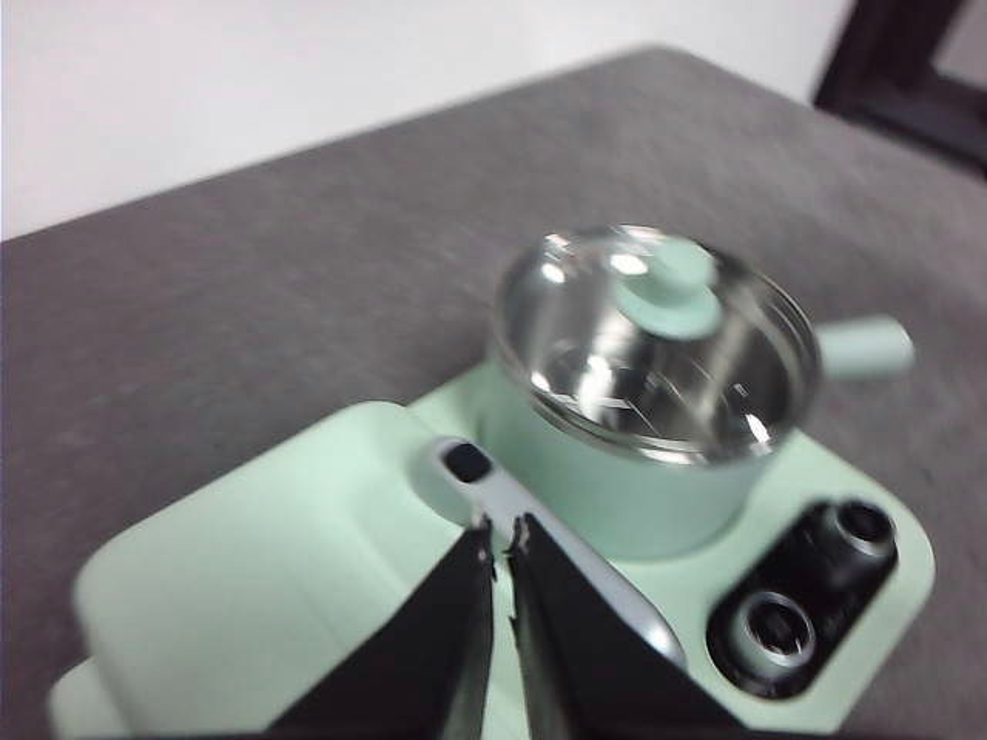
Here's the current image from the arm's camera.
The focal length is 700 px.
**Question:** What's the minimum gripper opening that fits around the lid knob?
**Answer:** About 4.1 cm.

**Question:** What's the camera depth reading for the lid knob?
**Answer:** About 31.2 cm.

